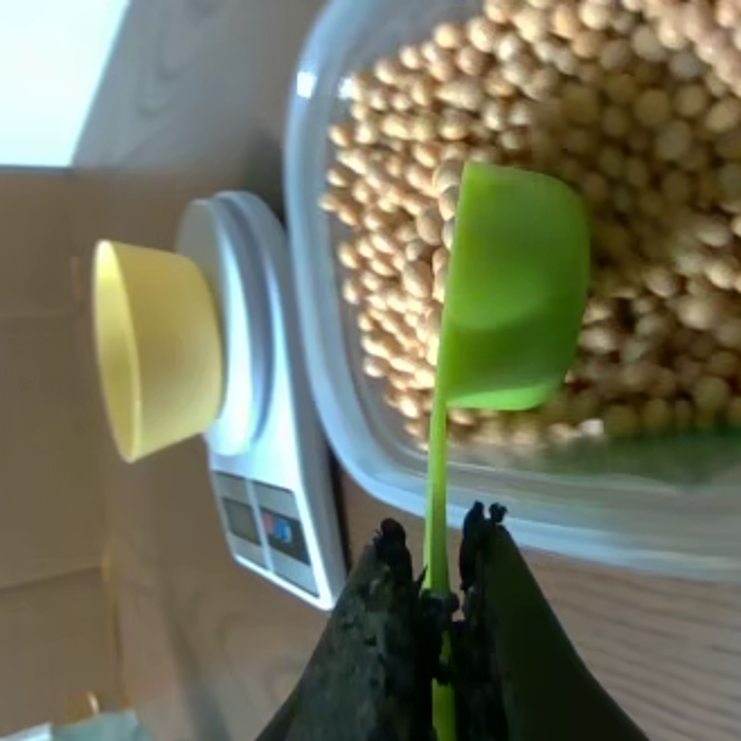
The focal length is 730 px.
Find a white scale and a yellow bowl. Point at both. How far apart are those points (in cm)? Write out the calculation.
White scale: at (266, 438), depth ≈ 37.5 cm
Yellow bowl: at (156, 314), depth ≈ 34.8 cm
Offset across the image ≈ 7.9 cm
Depth offset = 37.5 − 34.8 = 2.7 cm
Straight-line distance = √(offset across the image² + depth offset²) = √(7.9² + 2.7²) = 8.3 cm
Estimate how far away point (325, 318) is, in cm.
19.0
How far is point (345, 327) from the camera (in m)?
0.188
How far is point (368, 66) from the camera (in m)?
0.174
